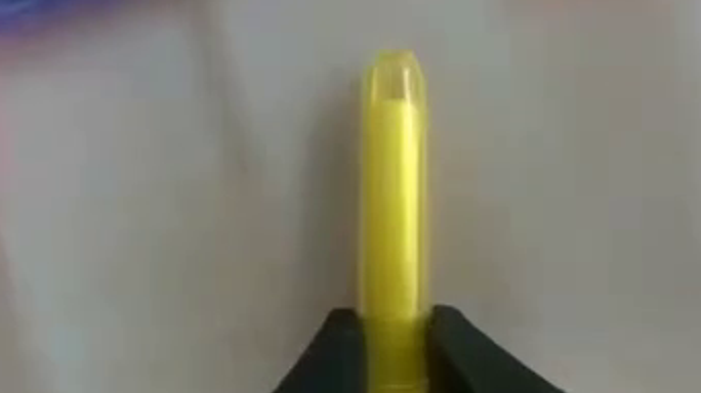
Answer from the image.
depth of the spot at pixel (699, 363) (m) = 0.11
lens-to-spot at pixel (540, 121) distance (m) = 0.11
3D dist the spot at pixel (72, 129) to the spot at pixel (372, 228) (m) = 0.05
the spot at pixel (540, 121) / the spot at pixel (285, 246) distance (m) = 0.05
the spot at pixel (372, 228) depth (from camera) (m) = 0.10
